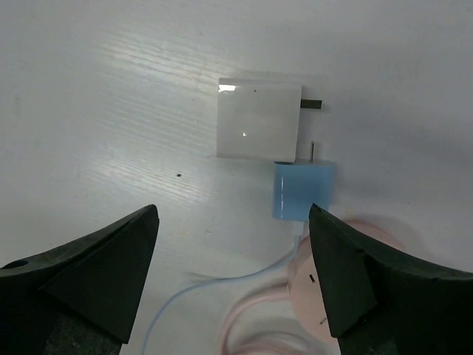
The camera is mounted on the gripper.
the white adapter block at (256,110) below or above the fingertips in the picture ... above
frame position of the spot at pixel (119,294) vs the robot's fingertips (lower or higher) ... lower
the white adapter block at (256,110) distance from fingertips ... 8cm
